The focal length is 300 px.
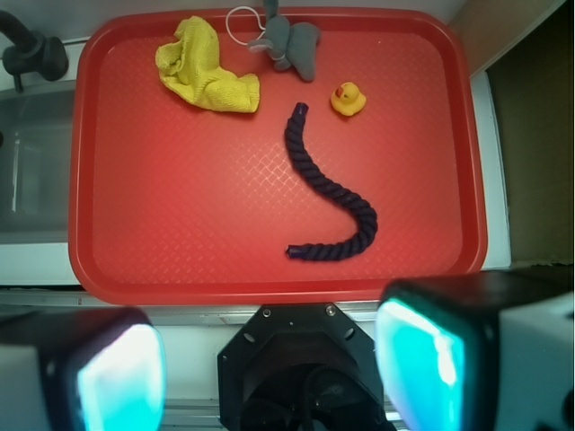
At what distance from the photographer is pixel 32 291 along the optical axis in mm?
304

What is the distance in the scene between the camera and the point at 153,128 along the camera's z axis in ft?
0.998

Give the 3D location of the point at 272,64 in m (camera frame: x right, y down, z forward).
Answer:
(0.000, -0.166, 0.310)

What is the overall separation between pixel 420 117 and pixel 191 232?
268 mm

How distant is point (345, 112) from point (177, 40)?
19.7cm

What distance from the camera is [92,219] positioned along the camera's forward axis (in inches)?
11.63

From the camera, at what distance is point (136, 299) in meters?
0.279

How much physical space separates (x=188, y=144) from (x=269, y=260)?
0.476ft

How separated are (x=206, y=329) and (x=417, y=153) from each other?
286 millimetres

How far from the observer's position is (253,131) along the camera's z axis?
30.5cm

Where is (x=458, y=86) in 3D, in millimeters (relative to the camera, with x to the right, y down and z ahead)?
(198, -142, 302)

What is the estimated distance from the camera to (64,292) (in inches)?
11.93

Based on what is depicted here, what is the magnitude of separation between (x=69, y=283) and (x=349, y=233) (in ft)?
0.977

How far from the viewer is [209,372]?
0.299m

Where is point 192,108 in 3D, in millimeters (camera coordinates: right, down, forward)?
(-84, -117, 306)

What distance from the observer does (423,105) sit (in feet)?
1.015

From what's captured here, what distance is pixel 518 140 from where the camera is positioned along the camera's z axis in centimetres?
29.1

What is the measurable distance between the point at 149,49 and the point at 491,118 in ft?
1.282
